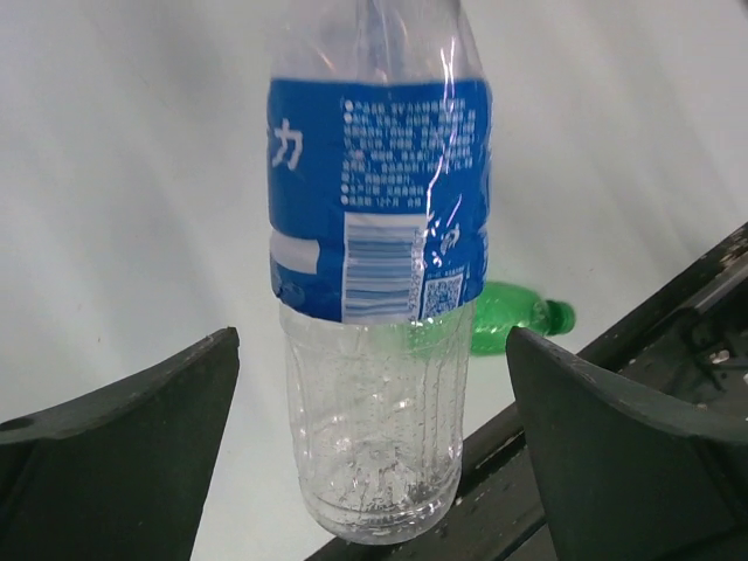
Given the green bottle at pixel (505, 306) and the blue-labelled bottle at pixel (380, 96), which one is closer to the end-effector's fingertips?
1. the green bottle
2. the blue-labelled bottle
2. the blue-labelled bottle
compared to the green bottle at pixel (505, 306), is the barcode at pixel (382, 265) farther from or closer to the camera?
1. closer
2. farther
1. closer
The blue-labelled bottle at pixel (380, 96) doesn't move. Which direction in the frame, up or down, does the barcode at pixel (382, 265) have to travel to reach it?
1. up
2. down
1. up
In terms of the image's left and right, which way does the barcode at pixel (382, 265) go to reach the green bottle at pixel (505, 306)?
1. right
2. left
1. right
